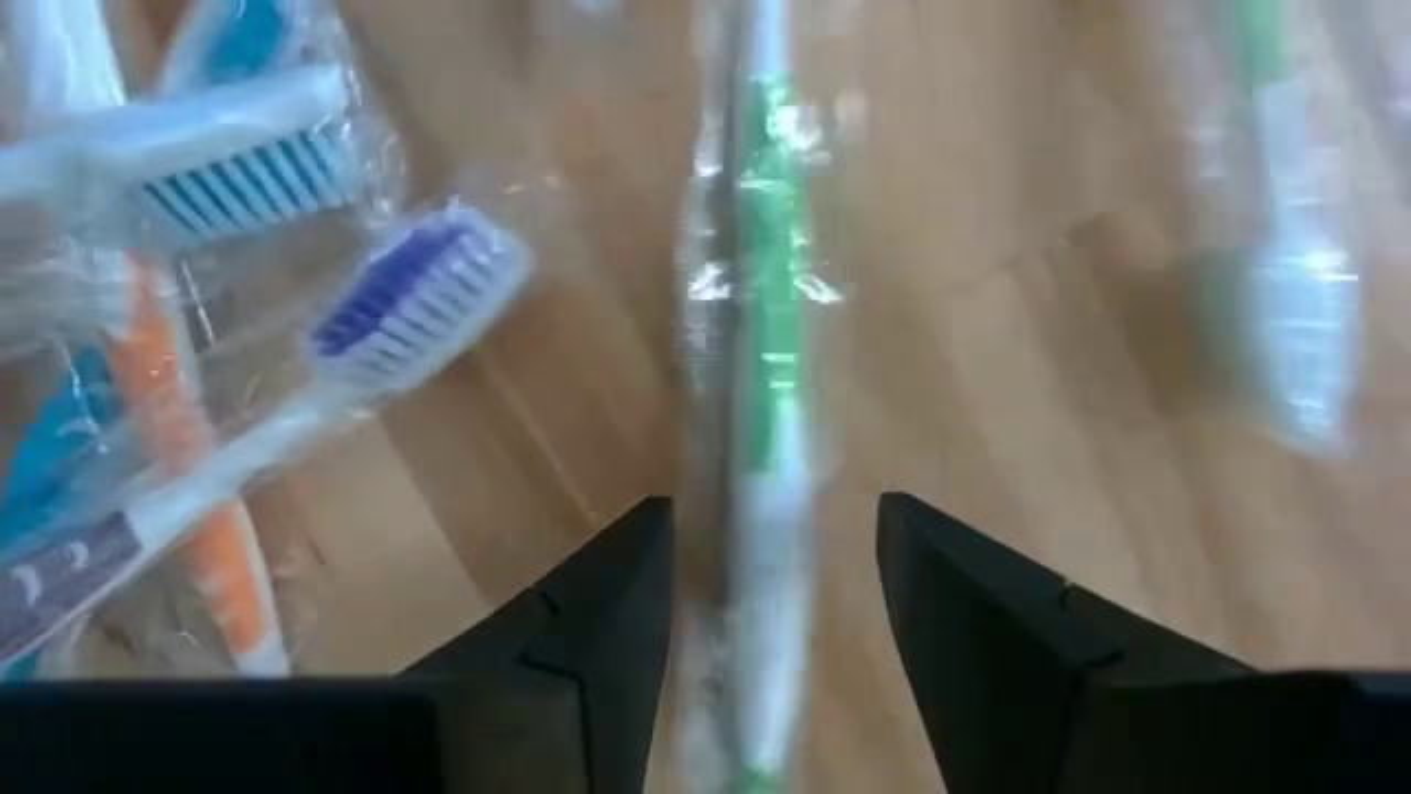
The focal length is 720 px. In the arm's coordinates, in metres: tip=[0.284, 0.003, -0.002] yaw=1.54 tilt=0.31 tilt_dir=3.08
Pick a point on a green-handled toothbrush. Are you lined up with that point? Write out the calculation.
Green-handled toothbrush: pixel (772, 510)
Where the gripper would land: (785, 510)
Offset right in the image ~ -0.002 m
Offset up in the image ~ 0.000 m
Image right, in the arm's axes = (cos(yaw), sin(yaw)) = (cos(1.54), sin(1.54)) = (0.031, 1.000)
Image up, in the arm's axes = (-sin(yaw), cos(yaw)) = (-1.000, 0.031)
Move = offset right * image right + offset up * image up = -0.002 * (0.031, 1.000) + 0.000 * (-1.000, 0.031) = (0.000, -0.002) m
Goal = tip + move = (0.284, 0.003) + (0.000, -0.002) = (0.284, 0.001) m
Length of the move = sqrt(0.000**2 + (-0.002)**2) = 0.002 m
Lined up (within 0.02 m)? 0.002 < 0.02, so yes
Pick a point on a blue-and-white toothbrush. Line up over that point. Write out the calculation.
Blue-and-white toothbrush: pixel (433, 290)
Where the gripper would land: (785, 510)
Offset right in the image ~ -0.047 m
Offset up in the image ~ 0.033 m
Image right, in the arm's axes = (cos(yaw), sin(yaw)) = (cos(1.54), sin(1.54)) = (0.031, 1.000)
Image up, in the arm's axes = (-sin(yaw), cos(yaw)) = (-1.000, 0.031)
Move = offset right * image right + offset up * image up = -0.047 * (0.031, 1.000) + 0.033 * (-1.000, 0.031) = (-0.034, -0.046) m
Goal = tip + move = (0.284, 0.003) + (-0.034, -0.046) = (0.250, -0.043) m
Length of the move = sqrt((-0.034)**2 + (-0.046)**2) = 0.057 m
Lined up before the move (within 0.02 m)? 0.057 >= 0.02, so no
